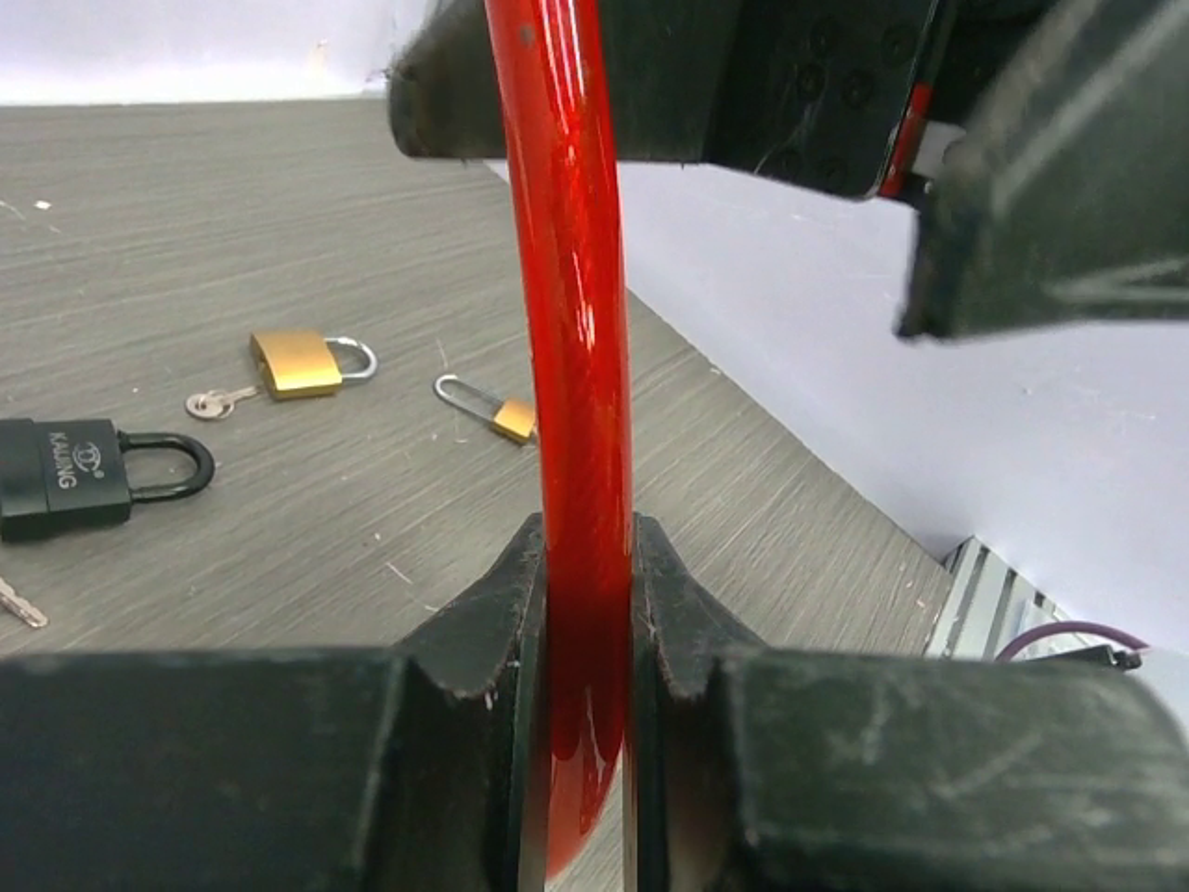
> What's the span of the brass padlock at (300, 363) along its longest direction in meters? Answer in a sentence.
The estimated length of the brass padlock at (300, 363) is 0.073 m.
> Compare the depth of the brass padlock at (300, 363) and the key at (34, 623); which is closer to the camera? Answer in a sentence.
Comparing how far the brass padlock at (300, 363) and the key at (34, 623) are from the camera, the nearer is the key.
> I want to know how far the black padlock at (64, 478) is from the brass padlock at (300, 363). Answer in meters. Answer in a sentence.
The distance from the black padlock at (64, 478) to the brass padlock at (300, 363) is 0.143 m.
